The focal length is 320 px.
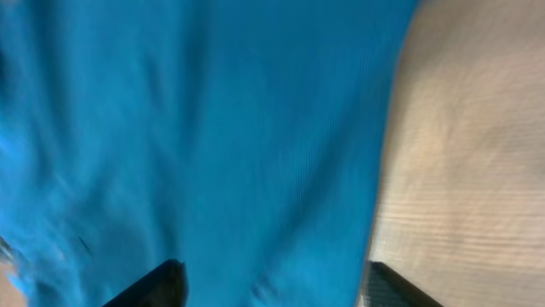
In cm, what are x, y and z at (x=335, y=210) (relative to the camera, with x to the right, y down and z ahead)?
(3.9, 3.5, 19.1)

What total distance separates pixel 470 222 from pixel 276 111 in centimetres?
11.9

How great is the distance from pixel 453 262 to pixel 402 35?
121 millimetres

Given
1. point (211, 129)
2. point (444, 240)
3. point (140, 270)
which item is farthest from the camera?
point (140, 270)

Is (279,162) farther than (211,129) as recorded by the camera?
No

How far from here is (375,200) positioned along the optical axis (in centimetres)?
17.7

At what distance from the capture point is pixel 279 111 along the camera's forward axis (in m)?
0.188

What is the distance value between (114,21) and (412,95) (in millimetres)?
215

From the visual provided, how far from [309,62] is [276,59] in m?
0.020

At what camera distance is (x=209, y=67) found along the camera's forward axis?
8.03 inches

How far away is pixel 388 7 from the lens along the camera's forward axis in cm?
14.2

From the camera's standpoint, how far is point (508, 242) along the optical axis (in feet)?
0.487

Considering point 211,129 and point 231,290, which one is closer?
point 211,129

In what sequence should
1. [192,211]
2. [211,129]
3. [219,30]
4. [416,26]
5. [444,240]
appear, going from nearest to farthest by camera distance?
[416,26] → [444,240] → [219,30] → [211,129] → [192,211]

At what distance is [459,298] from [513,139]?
0.093 meters

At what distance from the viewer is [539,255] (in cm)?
14.3

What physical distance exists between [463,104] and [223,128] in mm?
141

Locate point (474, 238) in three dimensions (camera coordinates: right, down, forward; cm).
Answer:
(10.2, 4.3, 15.6)

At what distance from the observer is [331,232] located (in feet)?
0.649

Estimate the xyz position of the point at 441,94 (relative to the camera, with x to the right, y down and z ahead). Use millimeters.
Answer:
(78, -27, 144)

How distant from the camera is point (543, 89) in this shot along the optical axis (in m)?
0.125

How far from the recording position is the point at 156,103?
239 millimetres
